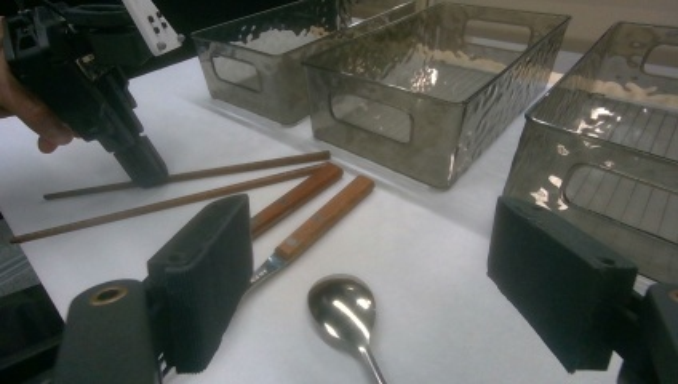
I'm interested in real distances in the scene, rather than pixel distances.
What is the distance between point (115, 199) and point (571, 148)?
13.33 inches

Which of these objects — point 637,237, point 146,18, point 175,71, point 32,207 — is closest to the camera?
point 637,237

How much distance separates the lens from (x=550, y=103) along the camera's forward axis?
0.240m

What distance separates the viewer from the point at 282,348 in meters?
0.188

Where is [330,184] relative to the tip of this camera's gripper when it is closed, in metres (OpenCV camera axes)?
(-0.016, -0.013, 0.179)

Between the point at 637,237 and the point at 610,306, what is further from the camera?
the point at 637,237

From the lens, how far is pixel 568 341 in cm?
7.2

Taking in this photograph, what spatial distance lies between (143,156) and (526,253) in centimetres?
29.3

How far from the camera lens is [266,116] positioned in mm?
386

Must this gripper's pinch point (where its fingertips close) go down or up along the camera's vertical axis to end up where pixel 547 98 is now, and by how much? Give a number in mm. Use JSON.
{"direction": "up", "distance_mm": 69}

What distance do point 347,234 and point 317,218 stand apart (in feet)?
0.081

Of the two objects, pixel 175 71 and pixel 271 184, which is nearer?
pixel 271 184

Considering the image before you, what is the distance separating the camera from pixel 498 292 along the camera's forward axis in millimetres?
207

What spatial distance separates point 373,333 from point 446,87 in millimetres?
330

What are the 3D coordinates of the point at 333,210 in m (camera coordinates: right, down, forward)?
(-0.004, 0.013, 0.255)

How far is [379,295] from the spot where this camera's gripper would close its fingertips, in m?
0.114

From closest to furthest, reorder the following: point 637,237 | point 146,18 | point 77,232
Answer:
1. point 637,237
2. point 146,18
3. point 77,232

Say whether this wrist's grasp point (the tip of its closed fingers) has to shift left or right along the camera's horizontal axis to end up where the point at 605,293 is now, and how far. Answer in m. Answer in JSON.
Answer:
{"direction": "right", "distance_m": 0.041}

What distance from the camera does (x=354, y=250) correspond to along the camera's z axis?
0.781ft

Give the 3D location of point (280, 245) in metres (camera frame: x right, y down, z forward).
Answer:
(-0.038, 0.035, 0.229)

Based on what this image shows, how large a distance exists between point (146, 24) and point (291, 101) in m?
0.154

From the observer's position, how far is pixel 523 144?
0.699 ft

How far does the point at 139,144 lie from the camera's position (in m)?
0.284

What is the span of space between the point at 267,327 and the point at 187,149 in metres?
0.224

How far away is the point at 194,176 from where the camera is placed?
0.313 m

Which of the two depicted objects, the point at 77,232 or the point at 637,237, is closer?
the point at 637,237

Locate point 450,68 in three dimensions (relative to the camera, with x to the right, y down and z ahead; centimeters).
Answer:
(15.1, -16.8, 47.0)
